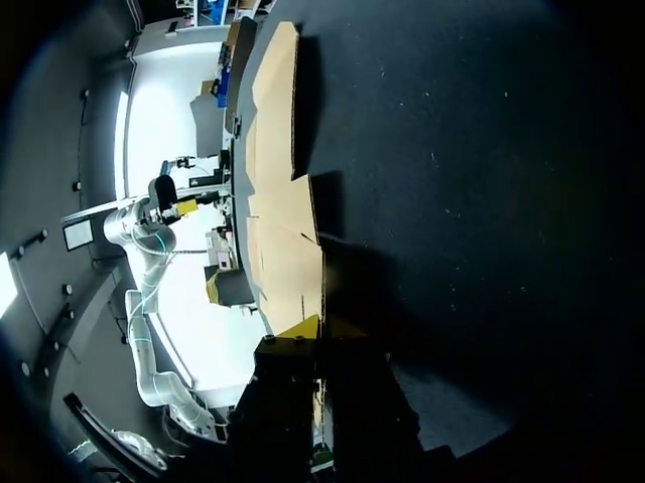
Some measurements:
- less depth (pixel 154,329 vs pixel 198,136): pixel 198,136
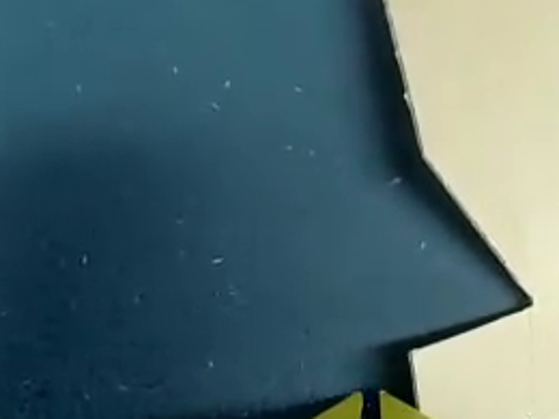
- less depth (pixel 433,127 vs pixel 87,379): pixel 87,379
